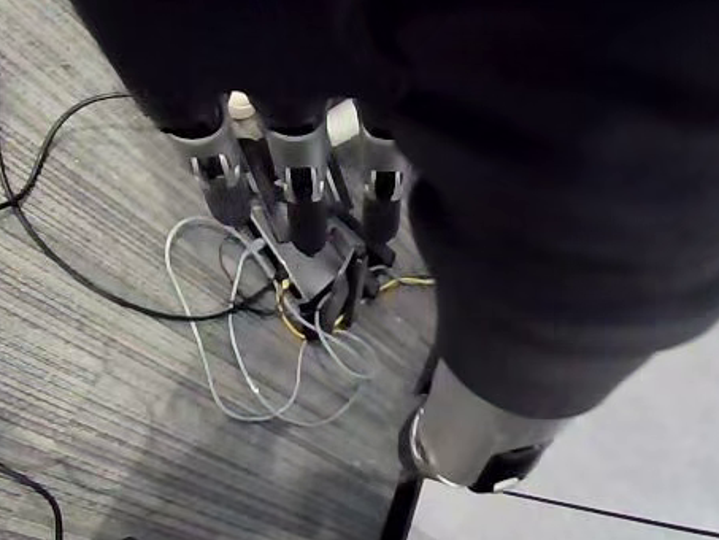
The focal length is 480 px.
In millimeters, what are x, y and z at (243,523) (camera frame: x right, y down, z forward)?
(-154, 336, 607)

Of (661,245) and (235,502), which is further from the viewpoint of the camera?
(235,502)

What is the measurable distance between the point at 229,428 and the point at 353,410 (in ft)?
0.73

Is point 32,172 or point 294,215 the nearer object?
point 294,215

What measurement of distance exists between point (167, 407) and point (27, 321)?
17.6cm

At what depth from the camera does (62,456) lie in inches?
19.32

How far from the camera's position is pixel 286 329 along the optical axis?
70.9 centimetres

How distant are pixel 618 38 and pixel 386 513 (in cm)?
85.5

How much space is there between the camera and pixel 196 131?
11.8cm

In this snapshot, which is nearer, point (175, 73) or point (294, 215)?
point (175, 73)

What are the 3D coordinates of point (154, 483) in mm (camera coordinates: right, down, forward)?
(-242, 252, 544)

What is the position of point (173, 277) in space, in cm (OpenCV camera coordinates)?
(-23.6, 1.0, 60.7)

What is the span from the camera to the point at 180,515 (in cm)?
55.6

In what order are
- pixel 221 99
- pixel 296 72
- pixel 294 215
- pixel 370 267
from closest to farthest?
1. pixel 296 72
2. pixel 221 99
3. pixel 294 215
4. pixel 370 267

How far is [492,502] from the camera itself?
68.1 cm

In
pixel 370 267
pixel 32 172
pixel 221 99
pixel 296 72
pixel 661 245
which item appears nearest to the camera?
pixel 661 245

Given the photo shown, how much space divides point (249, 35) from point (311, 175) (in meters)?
0.09

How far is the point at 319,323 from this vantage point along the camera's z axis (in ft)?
2.29

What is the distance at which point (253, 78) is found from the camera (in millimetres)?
77

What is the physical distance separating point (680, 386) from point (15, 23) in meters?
0.92

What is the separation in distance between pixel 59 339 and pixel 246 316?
22.7 cm

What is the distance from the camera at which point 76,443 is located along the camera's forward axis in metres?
0.50

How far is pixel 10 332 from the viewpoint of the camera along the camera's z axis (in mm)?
484
